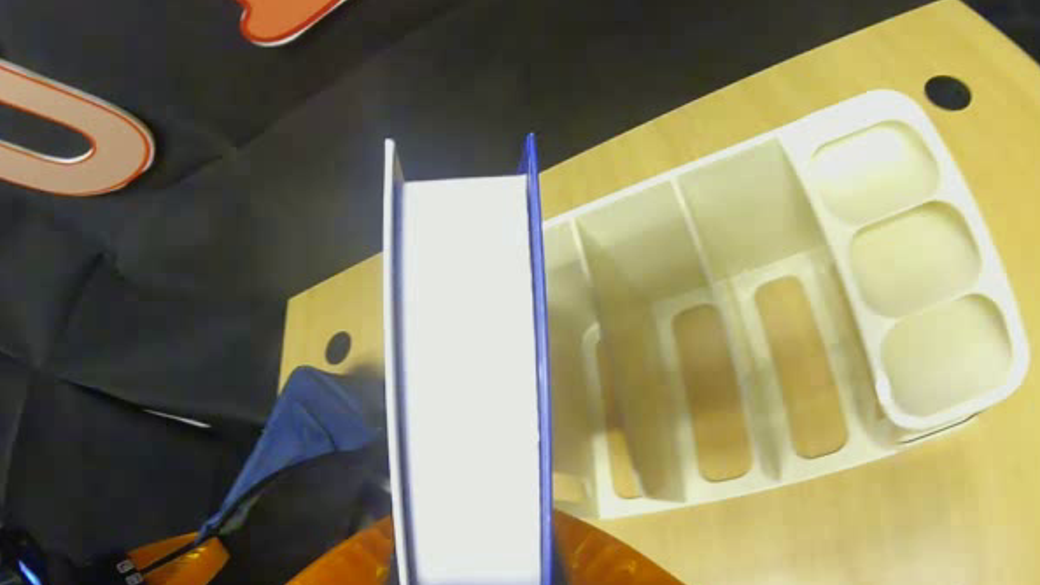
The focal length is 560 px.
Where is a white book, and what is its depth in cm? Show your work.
Pixel: (466, 326)
Endpoints: (389, 447), (545, 442)
Size in pixels = √((545 - 389)² + (447 - 442)²) = 156 px
Actual size ≈ 3.5 cm
Depth = focal length × actual size / size in pixels = 560 × 3.5 / 156 = 12.6 cm
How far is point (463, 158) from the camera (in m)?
0.626
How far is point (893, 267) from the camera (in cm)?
26.8
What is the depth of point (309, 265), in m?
0.832
